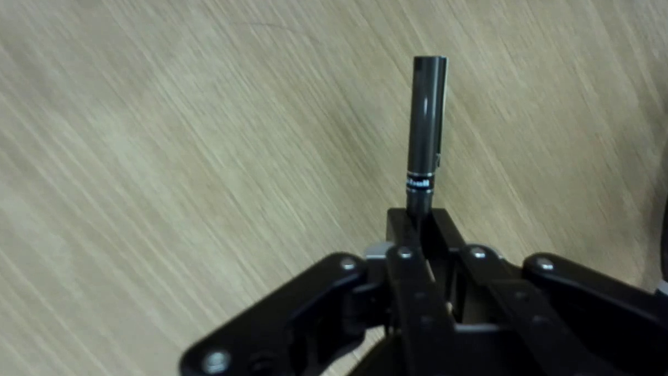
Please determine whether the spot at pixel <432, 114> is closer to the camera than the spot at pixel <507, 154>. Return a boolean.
true
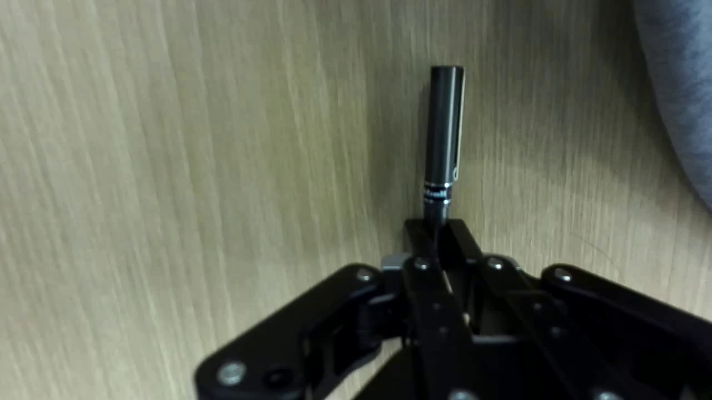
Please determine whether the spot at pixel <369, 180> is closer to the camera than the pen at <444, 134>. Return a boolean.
false
